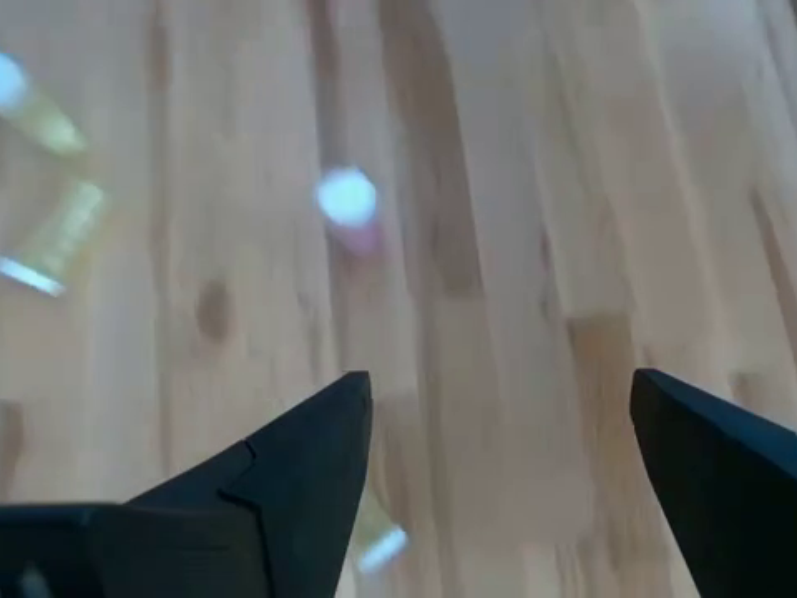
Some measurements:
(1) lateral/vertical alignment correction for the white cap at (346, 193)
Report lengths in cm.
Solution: 6.5 to the left / 1.3 up
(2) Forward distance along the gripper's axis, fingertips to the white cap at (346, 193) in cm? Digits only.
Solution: 16.2
